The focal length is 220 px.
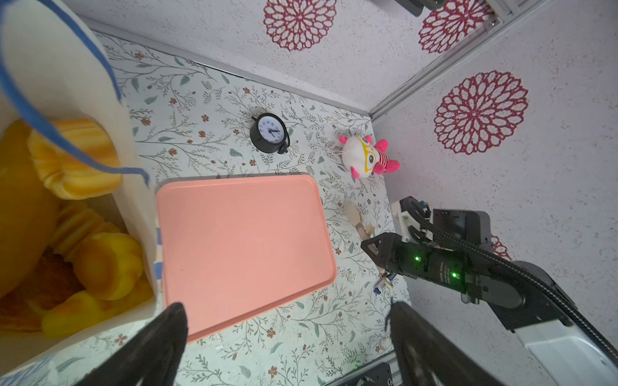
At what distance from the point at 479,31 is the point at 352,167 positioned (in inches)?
18.39

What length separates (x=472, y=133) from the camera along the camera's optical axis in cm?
60.3

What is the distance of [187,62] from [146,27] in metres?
0.10

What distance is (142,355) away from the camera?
6.6cm

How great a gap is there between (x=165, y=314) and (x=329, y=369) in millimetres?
538

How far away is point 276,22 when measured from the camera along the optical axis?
512 millimetres

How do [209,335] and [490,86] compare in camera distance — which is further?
[490,86]

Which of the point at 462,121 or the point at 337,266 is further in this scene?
the point at 462,121

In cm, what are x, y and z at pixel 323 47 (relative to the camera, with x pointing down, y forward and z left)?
(-36.5, 58.3, -8.8)

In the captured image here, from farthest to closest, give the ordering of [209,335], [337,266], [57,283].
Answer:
[337,266]
[209,335]
[57,283]

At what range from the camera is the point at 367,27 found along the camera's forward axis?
0.54m

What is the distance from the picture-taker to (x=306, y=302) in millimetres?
499

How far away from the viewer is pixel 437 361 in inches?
2.62

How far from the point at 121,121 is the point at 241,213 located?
31.6cm

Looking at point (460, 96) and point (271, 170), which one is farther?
point (460, 96)

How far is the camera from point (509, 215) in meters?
0.54

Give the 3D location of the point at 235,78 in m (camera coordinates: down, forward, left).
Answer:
(-0.279, 0.570, 0.146)

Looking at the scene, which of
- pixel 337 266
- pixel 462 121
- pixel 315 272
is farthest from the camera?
pixel 462 121

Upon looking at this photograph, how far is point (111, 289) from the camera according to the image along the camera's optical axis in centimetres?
25.1

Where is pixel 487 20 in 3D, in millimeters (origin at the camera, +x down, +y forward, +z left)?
(-409, 552, -507)

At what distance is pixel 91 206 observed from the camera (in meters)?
0.33

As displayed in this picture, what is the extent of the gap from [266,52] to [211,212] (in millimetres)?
426

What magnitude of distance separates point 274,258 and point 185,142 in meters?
0.31
